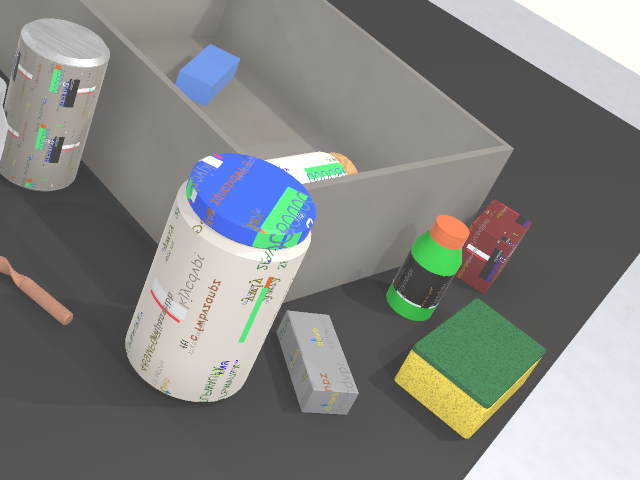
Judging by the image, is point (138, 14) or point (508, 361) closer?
point (508, 361)

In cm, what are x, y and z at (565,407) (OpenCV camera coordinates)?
(62.8, 42.8, 244.3)

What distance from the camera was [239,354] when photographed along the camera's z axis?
2.030ft

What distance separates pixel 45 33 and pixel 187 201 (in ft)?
0.716

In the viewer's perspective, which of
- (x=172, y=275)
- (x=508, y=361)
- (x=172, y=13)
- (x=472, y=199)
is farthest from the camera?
(x=172, y=13)

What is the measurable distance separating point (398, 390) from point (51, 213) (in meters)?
0.301

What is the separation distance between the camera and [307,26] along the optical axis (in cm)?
100.6

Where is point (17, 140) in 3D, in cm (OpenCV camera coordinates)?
(-23.1, -7.6, 72.9)

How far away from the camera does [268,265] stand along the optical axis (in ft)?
1.878

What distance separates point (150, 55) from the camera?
1.007m

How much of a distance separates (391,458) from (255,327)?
14.7cm

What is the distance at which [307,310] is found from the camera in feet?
2.517

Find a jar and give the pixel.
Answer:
(219,276)

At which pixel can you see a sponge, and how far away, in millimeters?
(469, 366), 720 millimeters

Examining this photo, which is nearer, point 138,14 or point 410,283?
point 410,283

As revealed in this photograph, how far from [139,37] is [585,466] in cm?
168.6

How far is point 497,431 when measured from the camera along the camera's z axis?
0.738 meters

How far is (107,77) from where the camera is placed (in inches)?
30.26

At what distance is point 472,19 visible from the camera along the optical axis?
469.8 centimetres
